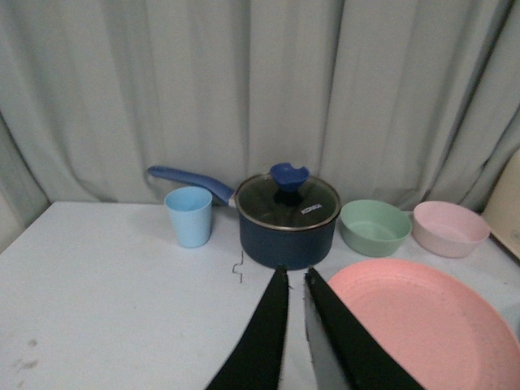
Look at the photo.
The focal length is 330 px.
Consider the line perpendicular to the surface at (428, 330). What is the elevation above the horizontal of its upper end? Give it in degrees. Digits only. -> 86
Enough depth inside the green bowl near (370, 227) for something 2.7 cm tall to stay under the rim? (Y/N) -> Y
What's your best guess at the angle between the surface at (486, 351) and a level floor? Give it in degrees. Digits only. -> 34
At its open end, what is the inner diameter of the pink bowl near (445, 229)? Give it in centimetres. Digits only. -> 11.2
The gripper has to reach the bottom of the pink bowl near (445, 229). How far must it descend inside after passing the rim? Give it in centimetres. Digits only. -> 4.2
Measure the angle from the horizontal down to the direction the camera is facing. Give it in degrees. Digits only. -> 33
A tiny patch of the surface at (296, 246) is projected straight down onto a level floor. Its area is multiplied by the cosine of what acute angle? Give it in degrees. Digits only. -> 86
